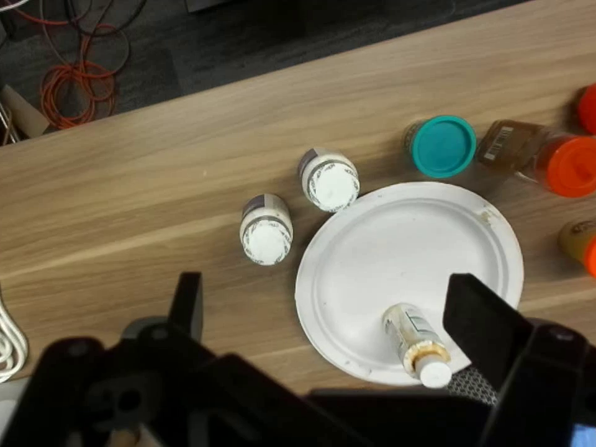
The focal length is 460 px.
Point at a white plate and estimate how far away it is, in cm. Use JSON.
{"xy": [421, 231], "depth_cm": 44.8}
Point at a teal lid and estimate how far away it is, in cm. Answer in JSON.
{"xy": [443, 143], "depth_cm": 37.5}
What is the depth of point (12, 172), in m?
0.455
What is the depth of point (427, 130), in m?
0.372
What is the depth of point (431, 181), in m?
0.436
